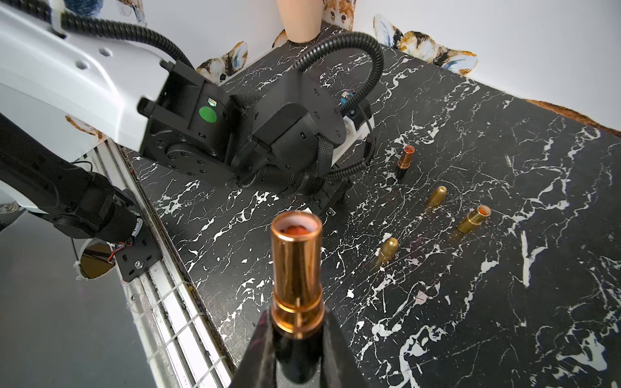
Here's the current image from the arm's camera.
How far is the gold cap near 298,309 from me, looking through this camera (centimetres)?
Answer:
7.1 cm
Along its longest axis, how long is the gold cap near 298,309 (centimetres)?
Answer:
4.0 cm
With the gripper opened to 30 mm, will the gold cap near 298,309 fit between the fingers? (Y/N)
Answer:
Y
